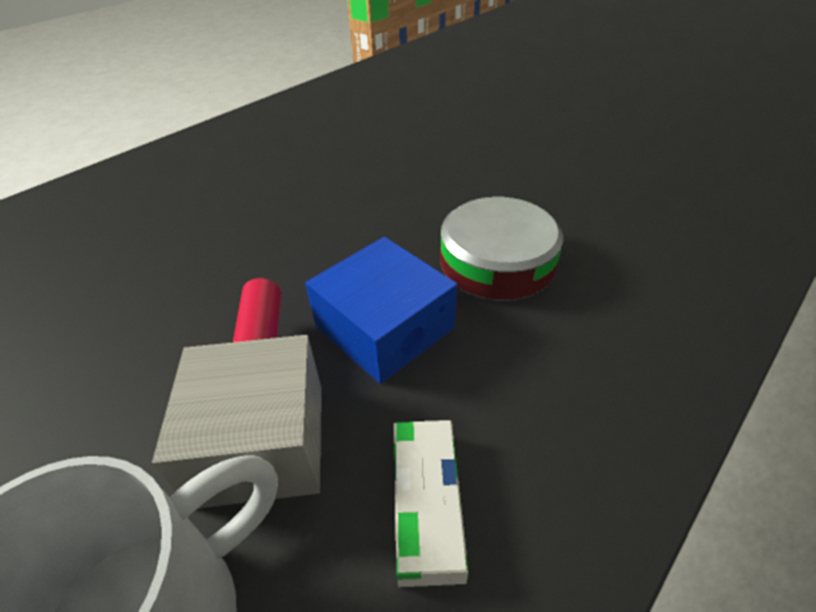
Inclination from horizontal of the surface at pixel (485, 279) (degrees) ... 90 degrees
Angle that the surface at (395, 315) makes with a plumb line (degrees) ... 90 degrees
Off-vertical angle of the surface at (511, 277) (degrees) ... 1 degree
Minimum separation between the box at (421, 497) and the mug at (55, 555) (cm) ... 5.4 cm
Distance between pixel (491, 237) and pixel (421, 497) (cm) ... 18.1 cm
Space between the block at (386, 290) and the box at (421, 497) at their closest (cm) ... 3.8 cm
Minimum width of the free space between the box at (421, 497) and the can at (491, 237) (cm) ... 10.8 cm
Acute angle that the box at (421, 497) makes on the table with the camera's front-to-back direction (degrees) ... 0 degrees
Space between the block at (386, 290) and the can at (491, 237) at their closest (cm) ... 2.7 cm
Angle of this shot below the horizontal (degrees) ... 45 degrees
